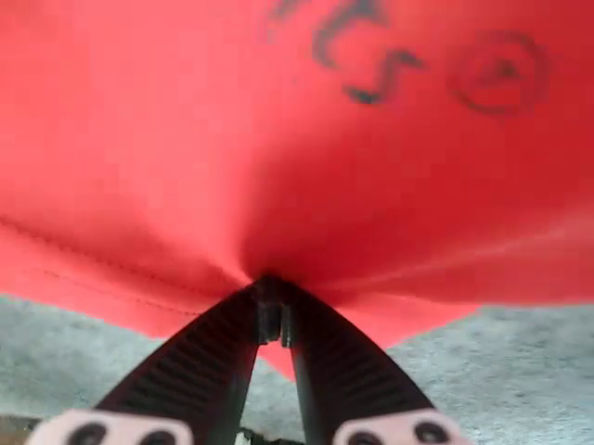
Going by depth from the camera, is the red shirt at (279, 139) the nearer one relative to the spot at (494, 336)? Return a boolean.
True

